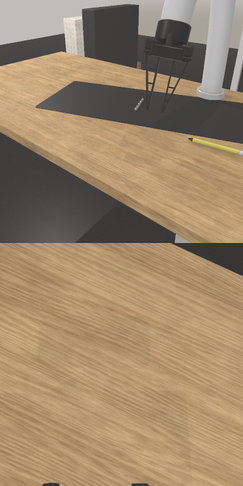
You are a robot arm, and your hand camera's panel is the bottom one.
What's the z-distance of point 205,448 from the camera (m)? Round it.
0.20 metres
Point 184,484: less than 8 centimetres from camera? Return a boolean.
false
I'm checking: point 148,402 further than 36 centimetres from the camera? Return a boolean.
false
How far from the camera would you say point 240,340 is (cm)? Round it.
24 centimetres
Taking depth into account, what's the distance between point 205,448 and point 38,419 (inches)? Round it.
4 inches
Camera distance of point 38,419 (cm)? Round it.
19 centimetres
